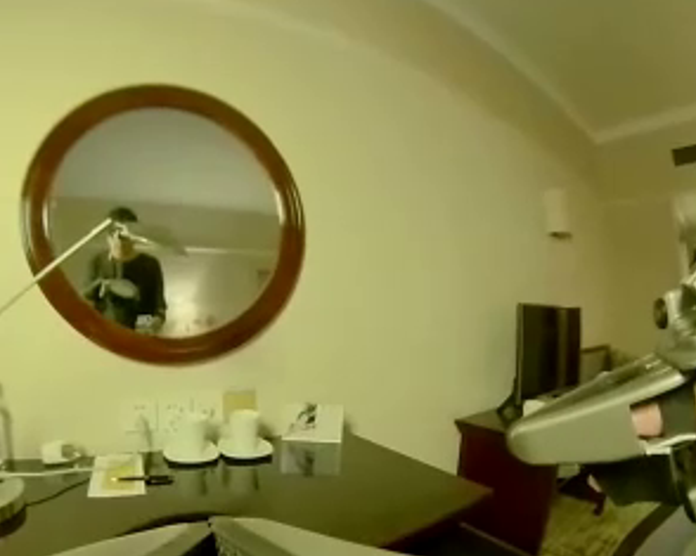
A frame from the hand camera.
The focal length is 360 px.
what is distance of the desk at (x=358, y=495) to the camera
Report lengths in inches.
26.1 in
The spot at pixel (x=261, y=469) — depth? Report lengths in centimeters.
73.3 cm
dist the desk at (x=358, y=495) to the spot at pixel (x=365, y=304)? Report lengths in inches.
27.2 in
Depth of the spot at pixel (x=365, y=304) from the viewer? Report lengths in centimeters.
126.3 cm
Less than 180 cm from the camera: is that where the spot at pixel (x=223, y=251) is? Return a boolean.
True
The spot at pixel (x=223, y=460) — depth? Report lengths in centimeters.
75.3 cm
